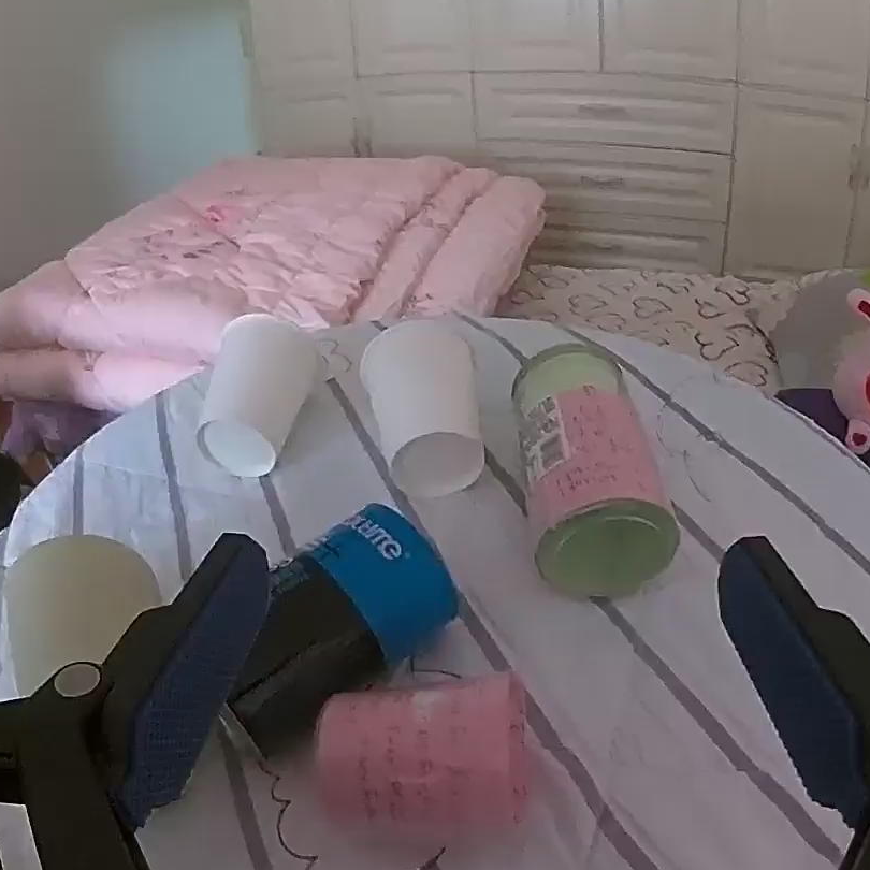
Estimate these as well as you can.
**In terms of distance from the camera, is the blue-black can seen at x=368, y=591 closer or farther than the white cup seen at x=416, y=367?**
Closer

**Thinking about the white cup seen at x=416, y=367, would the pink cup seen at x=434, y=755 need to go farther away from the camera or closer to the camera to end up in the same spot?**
Farther

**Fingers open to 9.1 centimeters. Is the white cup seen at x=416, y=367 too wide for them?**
Nope

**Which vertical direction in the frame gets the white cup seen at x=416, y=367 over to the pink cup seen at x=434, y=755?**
Down

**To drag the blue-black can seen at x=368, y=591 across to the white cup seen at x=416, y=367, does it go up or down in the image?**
Up

